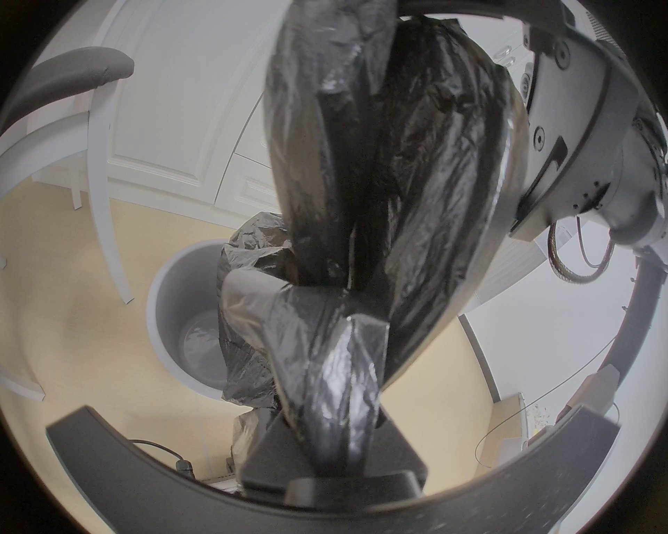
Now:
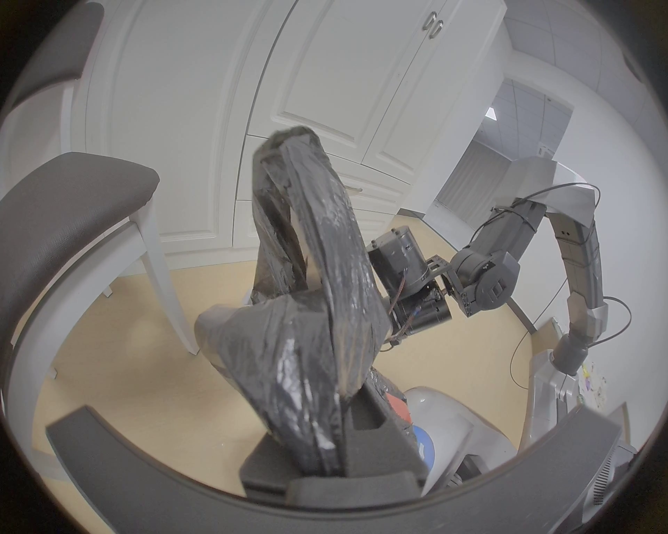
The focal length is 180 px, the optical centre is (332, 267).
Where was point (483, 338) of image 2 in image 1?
[447, 394]
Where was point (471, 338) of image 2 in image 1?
[435, 390]
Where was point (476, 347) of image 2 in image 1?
[437, 401]
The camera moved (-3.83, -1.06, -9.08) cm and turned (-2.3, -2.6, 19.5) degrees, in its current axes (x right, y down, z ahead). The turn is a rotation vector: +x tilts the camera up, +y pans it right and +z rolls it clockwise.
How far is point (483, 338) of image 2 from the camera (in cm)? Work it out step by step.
In image 1: (447, 394)
Lens distortion: too large to triangulate
Estimated depth ≈ 88.7 cm
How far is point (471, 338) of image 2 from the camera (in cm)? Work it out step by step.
In image 1: (435, 390)
Lens distortion: too large to triangulate
Estimated depth ≈ 84.8 cm
